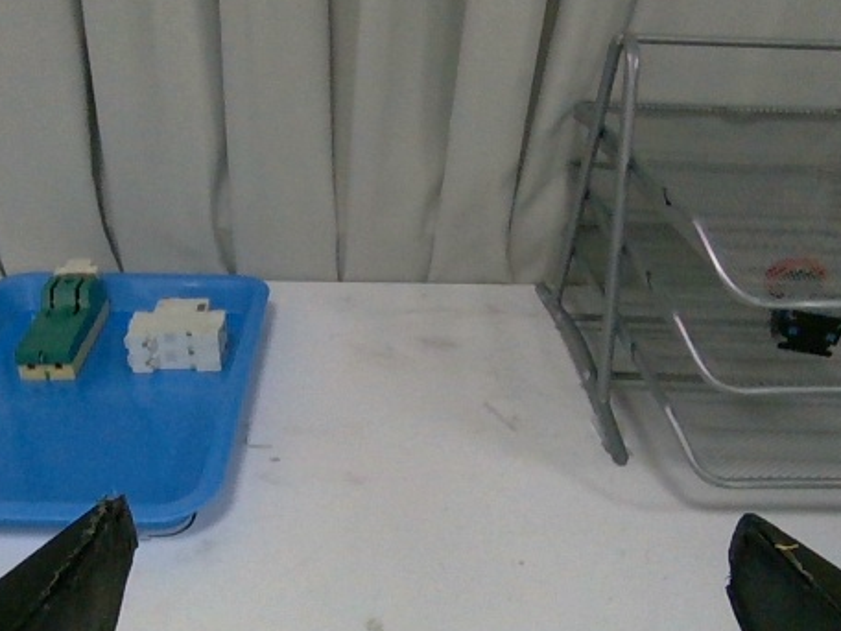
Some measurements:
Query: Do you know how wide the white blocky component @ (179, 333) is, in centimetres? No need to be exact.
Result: Around 8 centimetres.
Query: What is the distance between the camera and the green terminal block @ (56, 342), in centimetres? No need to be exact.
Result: Around 60 centimetres.
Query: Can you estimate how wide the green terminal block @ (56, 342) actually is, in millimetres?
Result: Around 51 millimetres.
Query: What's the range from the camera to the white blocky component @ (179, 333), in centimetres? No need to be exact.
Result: Around 59 centimetres.
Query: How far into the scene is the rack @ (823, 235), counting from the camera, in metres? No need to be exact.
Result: Around 0.65 metres.
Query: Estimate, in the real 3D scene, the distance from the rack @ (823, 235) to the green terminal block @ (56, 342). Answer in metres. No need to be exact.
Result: Around 0.67 metres.
